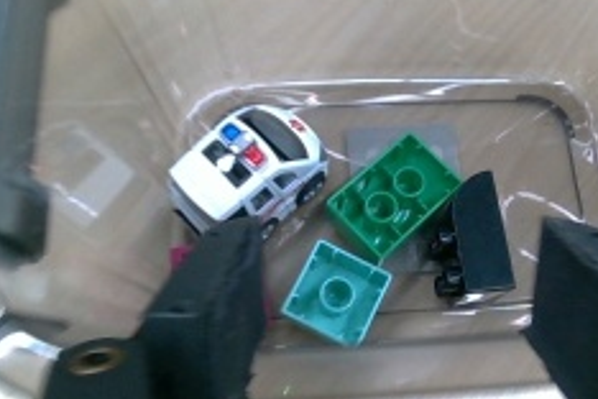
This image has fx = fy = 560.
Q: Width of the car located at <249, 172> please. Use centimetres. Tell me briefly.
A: A grasp on the car located at <249, 172> requires a jaw opening of about 6.3 centimetres.
